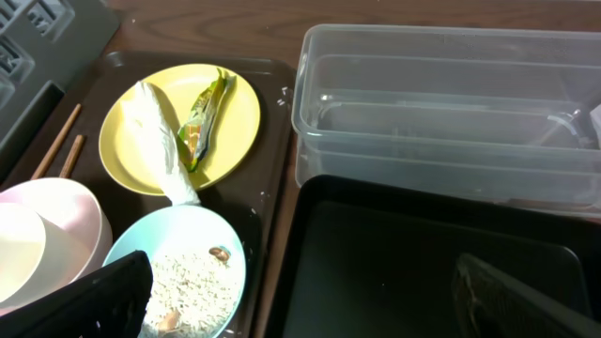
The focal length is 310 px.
the yellow plate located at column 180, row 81 left/right from fingers (inches): 6.1 left
the yellow plate distance along gripper axis (inches): 13.1
required vertical fingertip shift to the yellow plate, wrist frame (inches): 0.4 up
the black tray located at column 380, row 238 depth along approach from the gripper tips (inches): 6.5
the black tray located at column 380, row 238 left-right offset from the fingertips (inches): 3.1 right
